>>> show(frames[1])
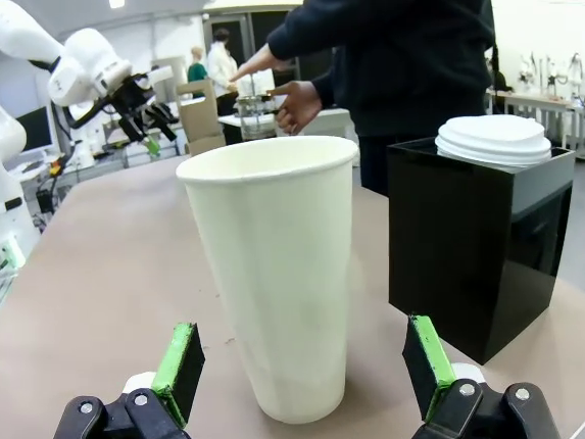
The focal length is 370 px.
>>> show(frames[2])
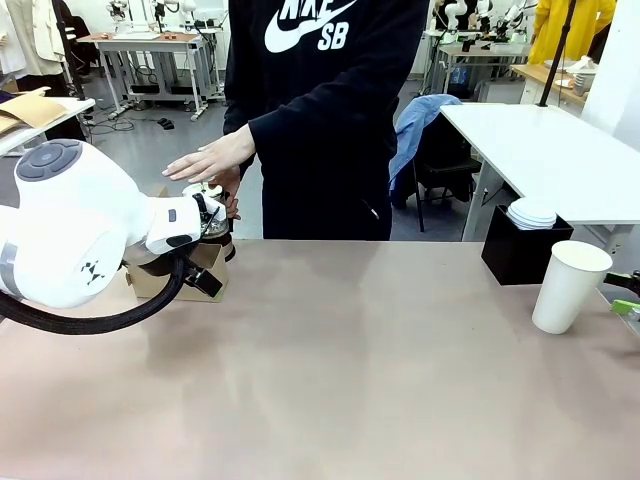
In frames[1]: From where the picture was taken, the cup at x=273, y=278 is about 16 cm away.
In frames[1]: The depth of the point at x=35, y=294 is 41 cm.
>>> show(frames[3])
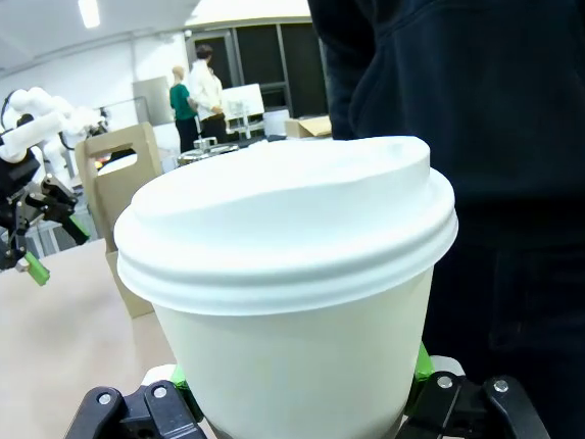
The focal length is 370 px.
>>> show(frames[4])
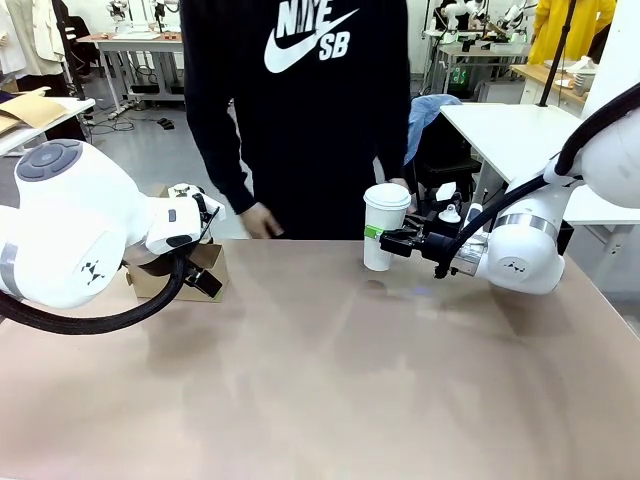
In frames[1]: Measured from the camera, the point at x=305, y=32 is 57 cm away.
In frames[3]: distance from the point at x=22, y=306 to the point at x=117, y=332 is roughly 26 cm
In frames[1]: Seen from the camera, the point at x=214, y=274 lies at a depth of 18 cm.
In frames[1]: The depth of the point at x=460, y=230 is 22 cm.
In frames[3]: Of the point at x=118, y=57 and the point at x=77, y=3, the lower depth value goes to the point at x=77, y=3.
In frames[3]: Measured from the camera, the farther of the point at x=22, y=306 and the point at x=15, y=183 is the point at x=22, y=306.
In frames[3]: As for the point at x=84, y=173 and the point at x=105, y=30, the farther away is the point at x=105, y=30.
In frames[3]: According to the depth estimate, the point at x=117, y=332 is 40 cm from the camera.
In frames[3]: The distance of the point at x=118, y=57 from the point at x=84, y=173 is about 610 cm.
